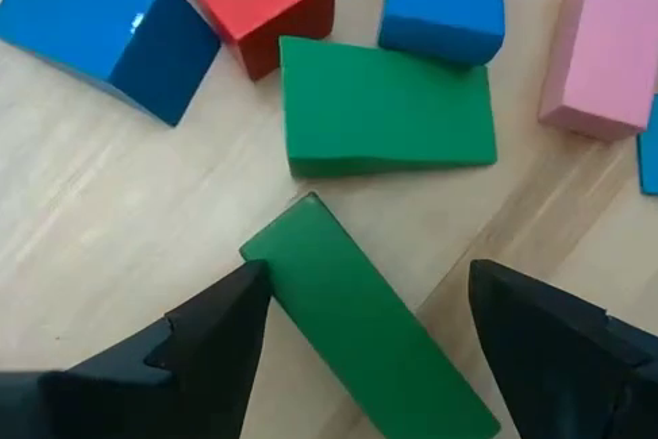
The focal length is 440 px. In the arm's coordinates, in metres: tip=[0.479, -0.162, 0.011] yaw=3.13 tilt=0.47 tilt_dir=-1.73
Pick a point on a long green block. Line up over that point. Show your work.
Long green block: at (410, 391)
Spot straight below the gripper: (362, 283)
Gap right in the image ~ 0.010 m
Gap up in the image ~ -0.024 m
Image right, in the arm's axes = (cos(yaw), sin(yaw)) = (cos(3.13), sin(3.13)) = (-1.000, 0.012)
Image up, in the arm's axes = (-sin(yaw), cos(yaw)) = (-0.012, -1.000)
Move = gap right * image right + gap up * image up = 0.010 * (-1.000, 0.012) + (-0.024) * (-0.012, -1.000) = (-0.010, 0.024) m
Goal = tip + move = (0.479, -0.162) + (-0.010, 0.024) = (0.469, -0.138) m
Length of the move = sqrt((-0.010)**2 + 0.024**2) = 0.026 m
Lined up before the move (within 0.02 m)? 0.026 >= 0.02, so no
